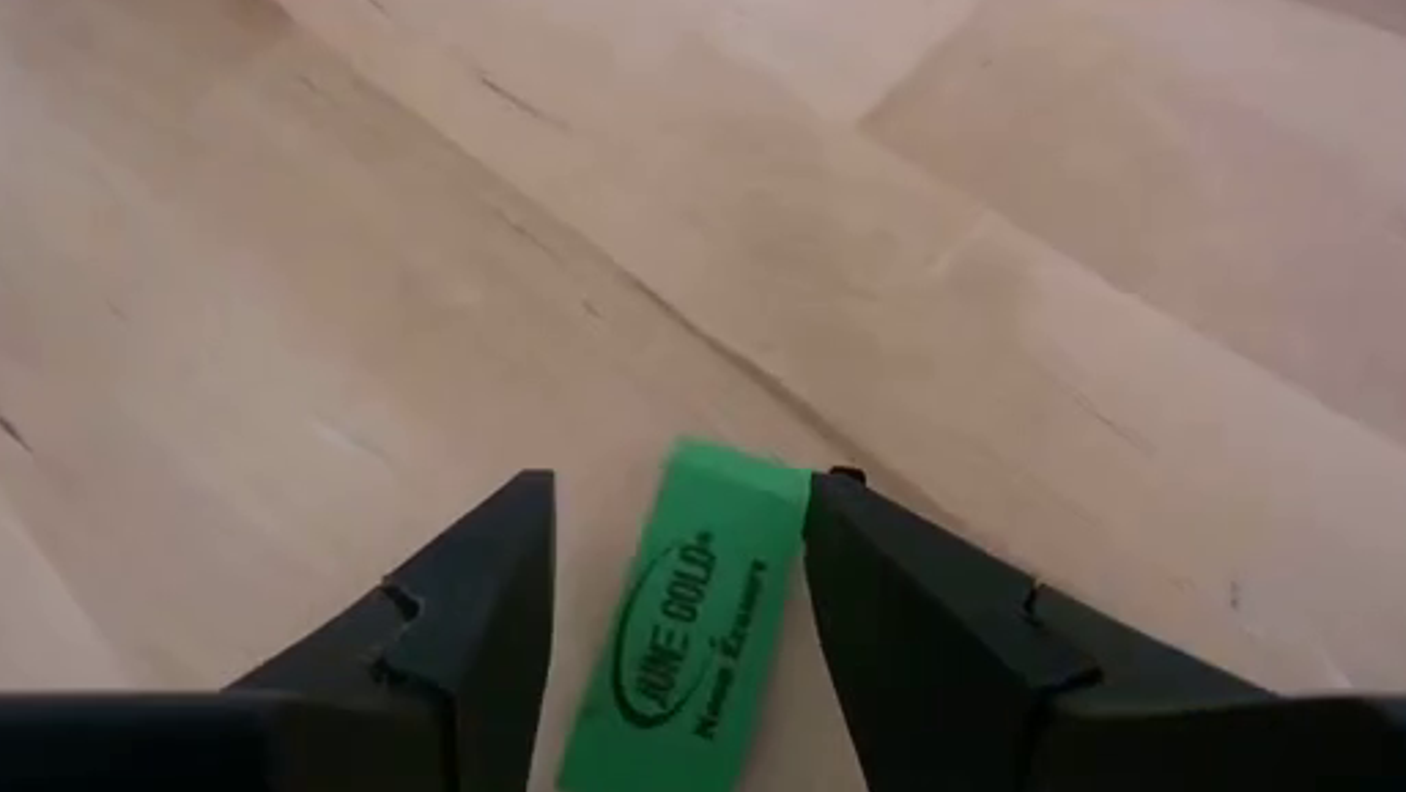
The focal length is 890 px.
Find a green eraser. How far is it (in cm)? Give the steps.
Pixel: (686, 628)
Edges: (620, 613), (769, 663)
Apparent size = √((769 - 620)² + (663 - 613)²) = 157 px
Physical size ≈ 1.9 cm
Distance = focal length · physical size / apparent size = 890 · 1.9 / 157 = 10.8 cm
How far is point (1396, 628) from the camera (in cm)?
10.5
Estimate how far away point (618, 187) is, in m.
0.152
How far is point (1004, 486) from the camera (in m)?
0.119
